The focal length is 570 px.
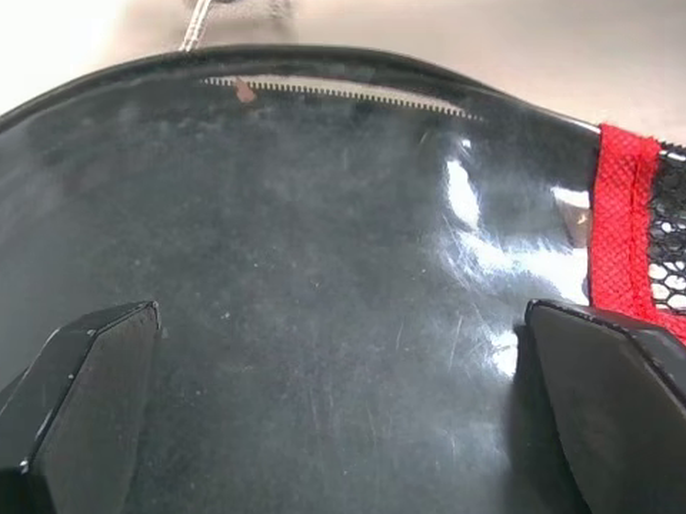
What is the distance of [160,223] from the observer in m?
0.122

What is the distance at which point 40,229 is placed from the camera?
0.396 ft

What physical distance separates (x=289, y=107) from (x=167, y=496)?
9.5cm

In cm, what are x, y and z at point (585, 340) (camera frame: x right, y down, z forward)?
(3.6, 1.3, 8.7)

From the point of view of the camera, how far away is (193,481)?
92 mm

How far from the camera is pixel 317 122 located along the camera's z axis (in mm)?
141

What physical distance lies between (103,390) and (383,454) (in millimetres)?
47

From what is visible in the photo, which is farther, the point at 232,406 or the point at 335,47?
the point at 335,47

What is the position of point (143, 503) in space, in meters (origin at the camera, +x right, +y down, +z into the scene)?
(-0.033, 0.041, 0.089)

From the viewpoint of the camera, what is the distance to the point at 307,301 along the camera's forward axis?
0.111m

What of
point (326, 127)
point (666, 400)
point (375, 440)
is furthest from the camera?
point (326, 127)

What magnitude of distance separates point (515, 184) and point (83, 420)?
0.101 m

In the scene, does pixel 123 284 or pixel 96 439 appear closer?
pixel 96 439

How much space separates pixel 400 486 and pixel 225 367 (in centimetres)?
3.7

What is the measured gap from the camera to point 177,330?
10.6 cm

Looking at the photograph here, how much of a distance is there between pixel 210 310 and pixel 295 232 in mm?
25

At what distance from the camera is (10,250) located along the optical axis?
117mm

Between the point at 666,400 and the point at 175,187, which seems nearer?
the point at 666,400

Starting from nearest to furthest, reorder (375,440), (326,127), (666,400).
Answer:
(666,400) < (375,440) < (326,127)

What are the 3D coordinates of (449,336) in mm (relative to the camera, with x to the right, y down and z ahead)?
(20, 15, 108)

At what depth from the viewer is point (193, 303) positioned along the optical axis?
4.32 inches

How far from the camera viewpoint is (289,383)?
0.331 ft

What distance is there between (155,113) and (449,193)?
75 mm
